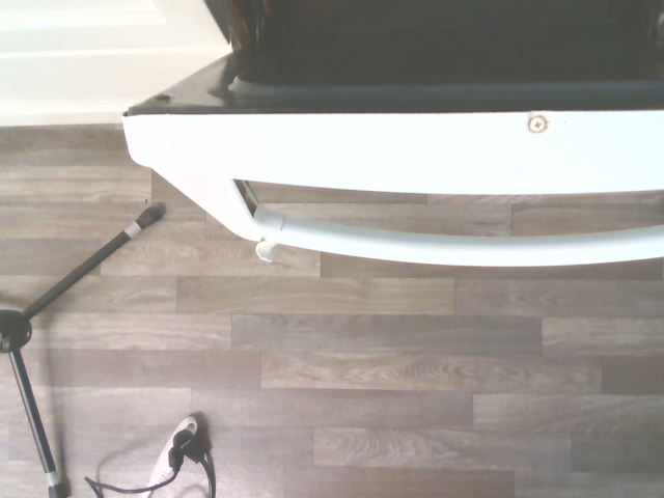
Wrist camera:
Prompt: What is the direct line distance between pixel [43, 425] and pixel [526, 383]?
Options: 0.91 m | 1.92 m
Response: 0.91 m

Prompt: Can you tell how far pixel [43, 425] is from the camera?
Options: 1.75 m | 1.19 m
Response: 1.19 m

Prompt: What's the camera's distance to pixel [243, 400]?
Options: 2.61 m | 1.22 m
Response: 1.22 m

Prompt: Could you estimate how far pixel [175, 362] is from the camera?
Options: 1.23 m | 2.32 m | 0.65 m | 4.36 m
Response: 1.23 m

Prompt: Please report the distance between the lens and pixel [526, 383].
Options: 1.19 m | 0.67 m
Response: 1.19 m

